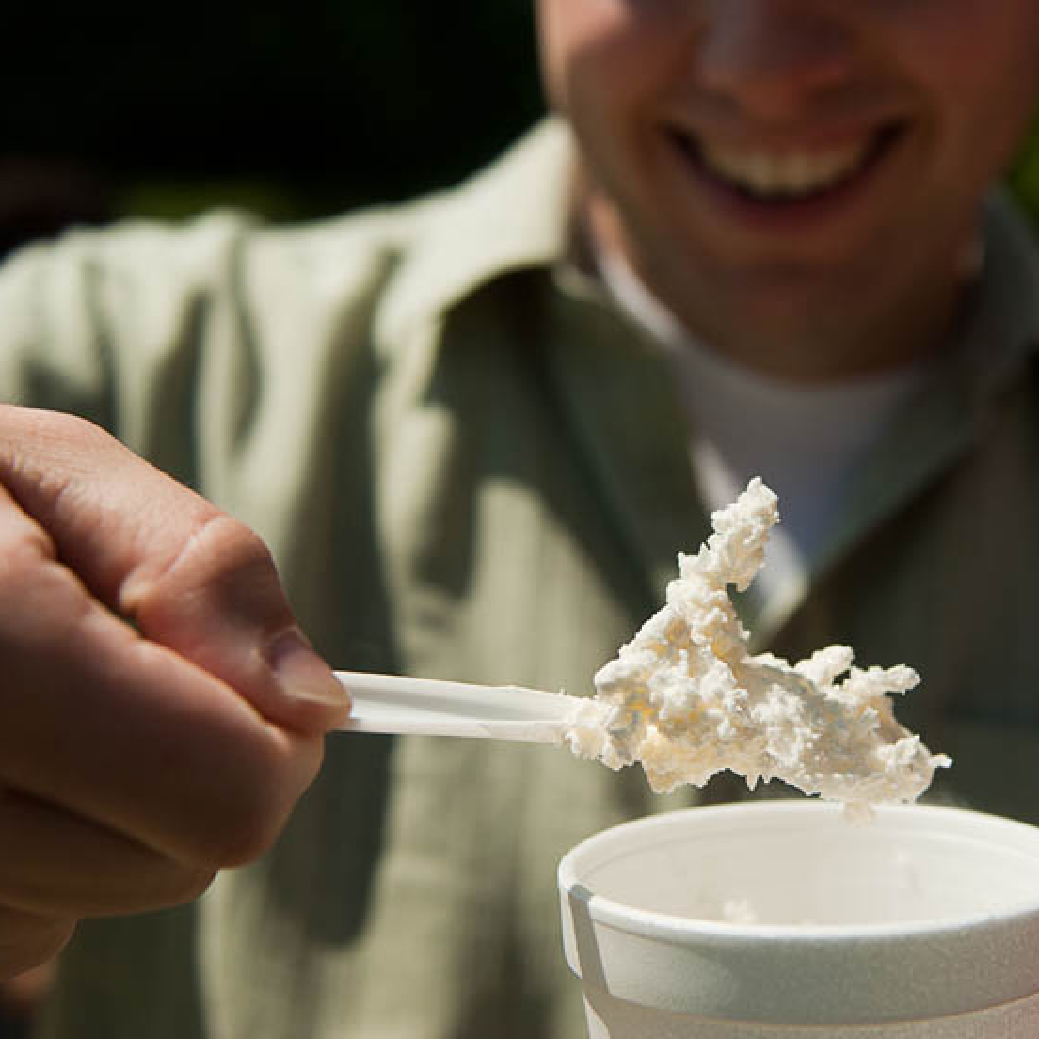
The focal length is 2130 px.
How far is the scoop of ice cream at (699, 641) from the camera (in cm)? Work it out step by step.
Edge pixels: (676, 571), (947, 769)
Physical size: about 4.6 cm
Apparent size = sqrt((947 - 676)^2 + (769 - 571)^2) = 336 px
Depth = focal length * physical size / apparent size = 2130 * 4.6 / 336 = 29.2 cm
